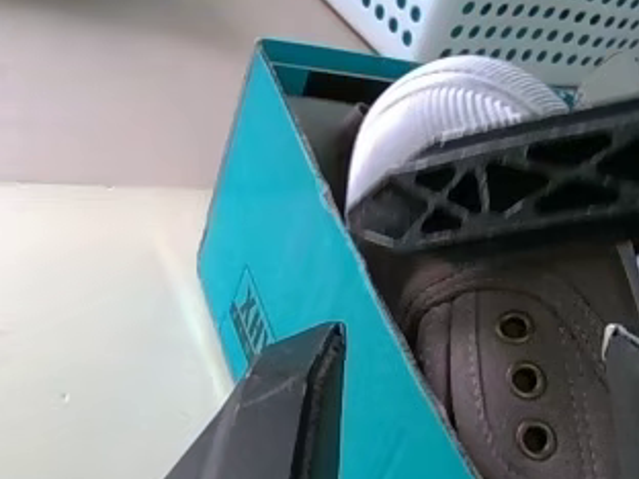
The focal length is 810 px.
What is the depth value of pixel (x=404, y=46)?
46.2 cm

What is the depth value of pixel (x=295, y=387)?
8.0 cm

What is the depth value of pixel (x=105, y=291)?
27.8 cm

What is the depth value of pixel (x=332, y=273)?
18.5 cm

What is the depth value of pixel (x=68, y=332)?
26.0 cm

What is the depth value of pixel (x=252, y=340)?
24.5 cm

